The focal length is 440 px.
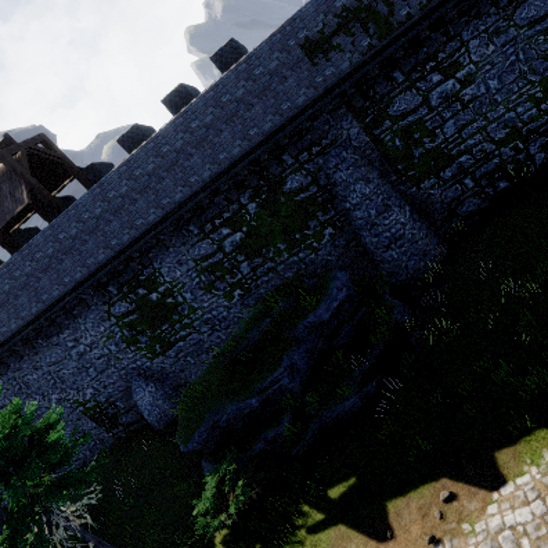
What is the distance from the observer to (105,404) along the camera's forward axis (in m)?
24.4

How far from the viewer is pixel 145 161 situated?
54.4ft

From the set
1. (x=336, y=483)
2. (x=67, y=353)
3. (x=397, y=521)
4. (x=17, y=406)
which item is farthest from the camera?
(x=67, y=353)

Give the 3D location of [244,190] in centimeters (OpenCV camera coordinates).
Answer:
(-115, -343, 1739)

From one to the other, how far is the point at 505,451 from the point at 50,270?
17.9 meters

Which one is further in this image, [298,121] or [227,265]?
[227,265]

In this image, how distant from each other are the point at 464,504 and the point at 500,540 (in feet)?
3.74

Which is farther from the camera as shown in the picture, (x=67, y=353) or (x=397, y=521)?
(x=67, y=353)

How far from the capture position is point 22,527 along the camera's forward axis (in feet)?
49.4

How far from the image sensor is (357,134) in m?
15.8

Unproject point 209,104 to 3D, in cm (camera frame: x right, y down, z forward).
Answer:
(-227, -610, 1524)

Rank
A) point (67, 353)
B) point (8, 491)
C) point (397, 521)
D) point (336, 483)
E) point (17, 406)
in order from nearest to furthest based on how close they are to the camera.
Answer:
point (397, 521), point (336, 483), point (8, 491), point (17, 406), point (67, 353)

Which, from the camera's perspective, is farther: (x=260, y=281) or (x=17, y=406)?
(x=260, y=281)

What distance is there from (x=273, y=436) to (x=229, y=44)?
1526cm

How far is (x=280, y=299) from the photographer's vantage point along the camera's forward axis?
16190mm

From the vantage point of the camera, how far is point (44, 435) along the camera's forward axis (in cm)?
1595

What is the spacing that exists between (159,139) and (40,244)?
715 centimetres

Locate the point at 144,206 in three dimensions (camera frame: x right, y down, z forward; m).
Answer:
(-5.06, -2.78, 17.62)

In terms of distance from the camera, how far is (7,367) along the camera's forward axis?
23.3 m

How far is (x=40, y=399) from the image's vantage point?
24570 mm

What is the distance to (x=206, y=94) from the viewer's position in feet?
49.4

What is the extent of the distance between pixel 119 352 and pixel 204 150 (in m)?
11.4

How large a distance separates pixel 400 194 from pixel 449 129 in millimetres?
2979
